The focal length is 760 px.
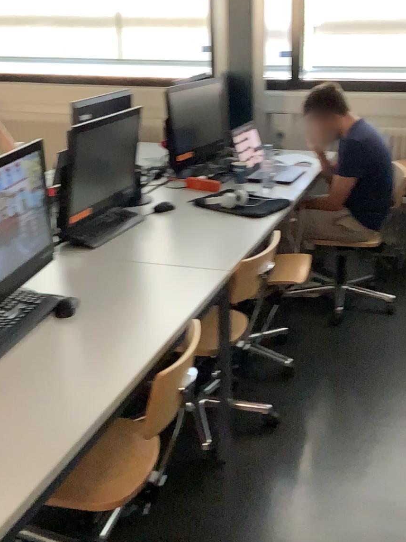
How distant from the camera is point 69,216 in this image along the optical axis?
2.87 metres

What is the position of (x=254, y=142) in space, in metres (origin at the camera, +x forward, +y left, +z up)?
(3.93, -0.27, 0.67)

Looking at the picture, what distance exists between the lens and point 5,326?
210 centimetres

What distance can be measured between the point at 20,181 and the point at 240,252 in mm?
848

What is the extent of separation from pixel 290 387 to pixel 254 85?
204cm

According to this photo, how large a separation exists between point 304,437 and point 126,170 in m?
1.23

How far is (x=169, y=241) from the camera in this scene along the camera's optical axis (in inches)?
113

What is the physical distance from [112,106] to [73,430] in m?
1.52

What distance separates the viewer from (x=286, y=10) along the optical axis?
4570 millimetres

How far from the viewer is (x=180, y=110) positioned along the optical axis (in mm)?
3781

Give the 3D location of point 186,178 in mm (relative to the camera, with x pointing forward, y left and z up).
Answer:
(3672, 77, 453)

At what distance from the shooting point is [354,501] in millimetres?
2521

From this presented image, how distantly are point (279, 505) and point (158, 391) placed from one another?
67 cm

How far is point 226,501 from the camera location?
8.35 ft

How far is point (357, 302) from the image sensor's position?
13.6 feet

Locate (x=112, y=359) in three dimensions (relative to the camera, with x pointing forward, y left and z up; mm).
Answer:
(1938, 229, -223)

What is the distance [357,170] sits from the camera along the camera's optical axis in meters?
3.71
